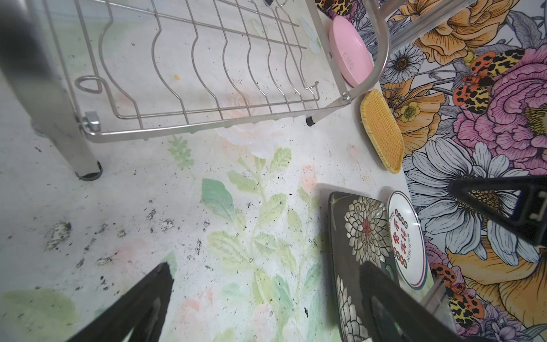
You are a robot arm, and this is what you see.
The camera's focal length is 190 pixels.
straight-line distance pixel 458,251 to pixel 406,68 (cm): 56.4
pixel 348,215 distance to camera (cm): 34.4
lens-to-pixel 87,128 distance (cm): 9.2
viewer distance to pixel 406,68 (cm): 67.2
nearer item, pixel 458,251 vs pixel 399,75: pixel 458,251
distance from pixel 102,12 to pixel 348,215 (cm): 41.1
